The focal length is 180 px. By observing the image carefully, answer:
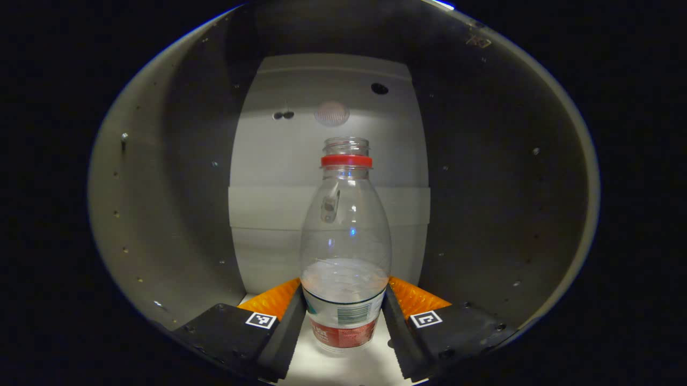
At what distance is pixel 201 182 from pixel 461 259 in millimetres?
384

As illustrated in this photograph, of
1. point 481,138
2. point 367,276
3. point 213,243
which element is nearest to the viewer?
point 367,276

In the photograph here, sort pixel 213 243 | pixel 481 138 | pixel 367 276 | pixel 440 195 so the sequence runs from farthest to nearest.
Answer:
pixel 440 195, pixel 213 243, pixel 481 138, pixel 367 276

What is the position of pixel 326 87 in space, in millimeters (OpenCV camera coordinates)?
(-32, -246, 280)

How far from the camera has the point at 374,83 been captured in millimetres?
293

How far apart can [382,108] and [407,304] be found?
349 mm

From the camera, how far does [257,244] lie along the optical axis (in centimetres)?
25.7

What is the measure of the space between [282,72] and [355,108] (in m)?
0.197

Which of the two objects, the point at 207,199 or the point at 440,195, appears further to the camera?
the point at 440,195

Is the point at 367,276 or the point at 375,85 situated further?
the point at 375,85

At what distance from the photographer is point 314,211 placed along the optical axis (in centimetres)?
10.3

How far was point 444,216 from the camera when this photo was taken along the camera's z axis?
0.247 m

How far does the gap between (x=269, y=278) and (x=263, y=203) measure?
6.31 inches

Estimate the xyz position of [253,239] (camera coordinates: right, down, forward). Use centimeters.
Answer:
(-15.0, 8.6, 25.6)

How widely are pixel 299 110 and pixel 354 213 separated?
271 millimetres

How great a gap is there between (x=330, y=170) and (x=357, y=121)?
0.748ft

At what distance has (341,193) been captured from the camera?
99 mm

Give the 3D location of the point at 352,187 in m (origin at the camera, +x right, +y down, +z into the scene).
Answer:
(0.006, -0.005, 0.101)

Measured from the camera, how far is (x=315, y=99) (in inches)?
10.88

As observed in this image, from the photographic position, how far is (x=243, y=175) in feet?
0.848

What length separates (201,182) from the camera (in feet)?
0.564

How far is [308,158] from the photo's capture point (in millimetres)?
273
